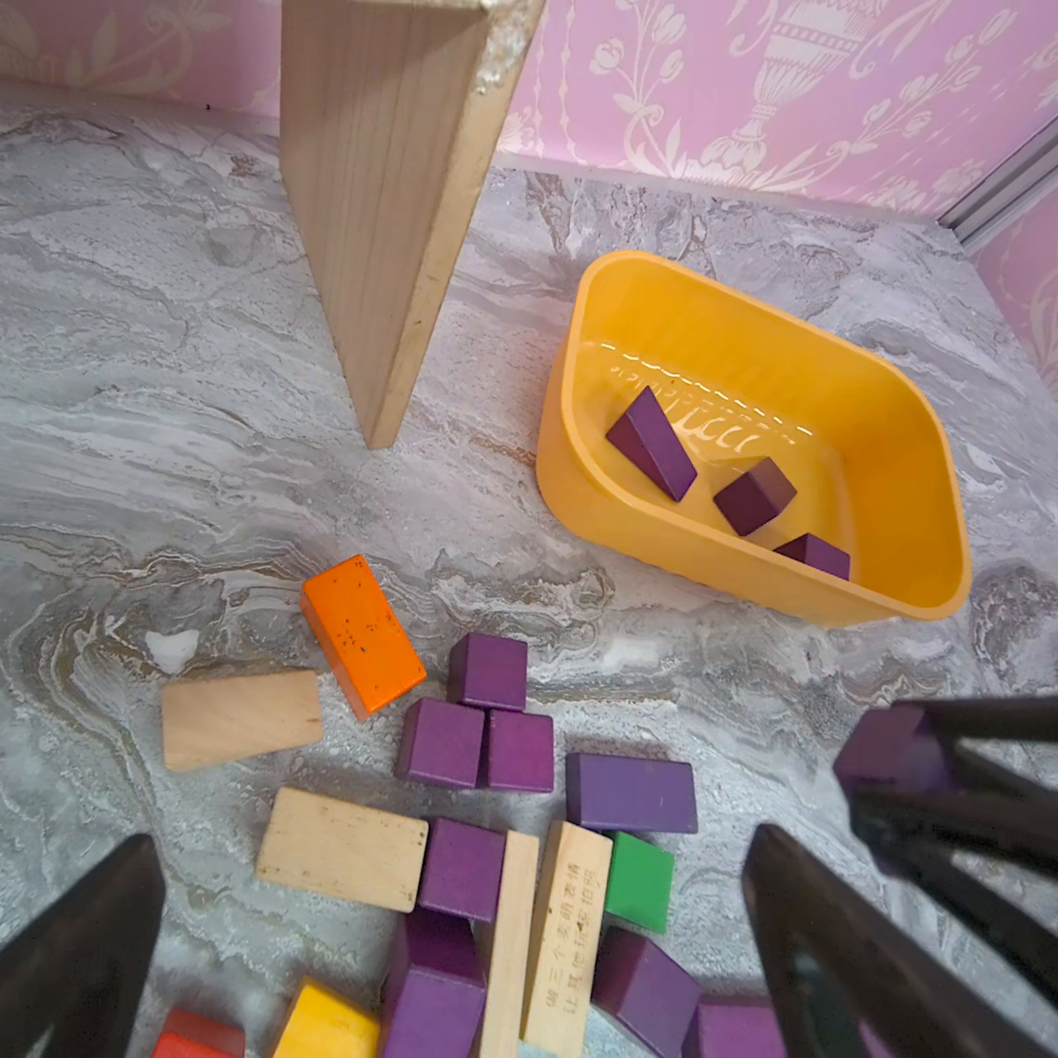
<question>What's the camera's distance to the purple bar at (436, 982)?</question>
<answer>20.8 cm</answer>
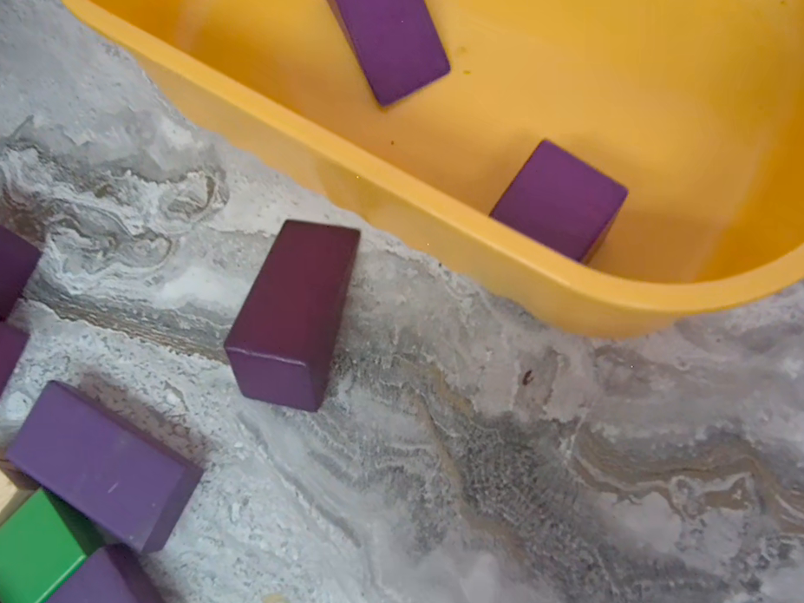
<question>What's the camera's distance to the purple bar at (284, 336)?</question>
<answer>18.7 cm</answer>
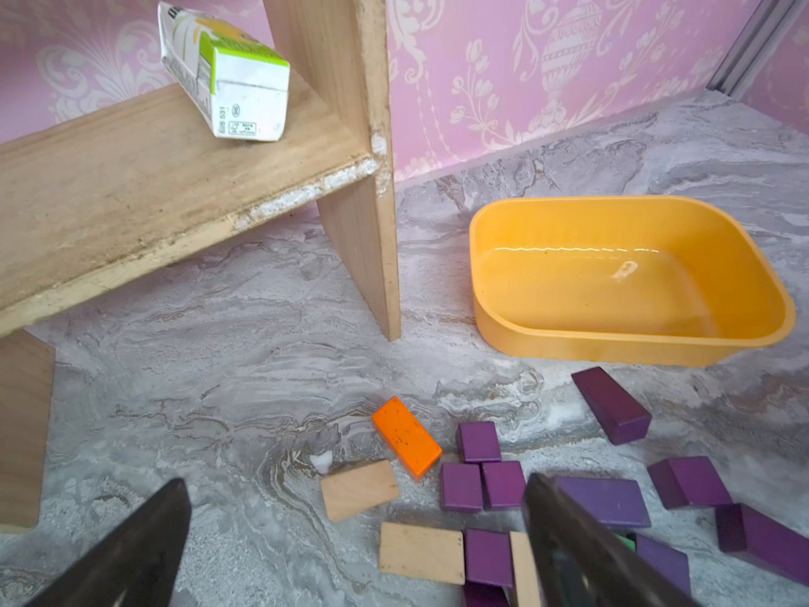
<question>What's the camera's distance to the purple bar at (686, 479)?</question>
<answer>25.0 cm</answer>
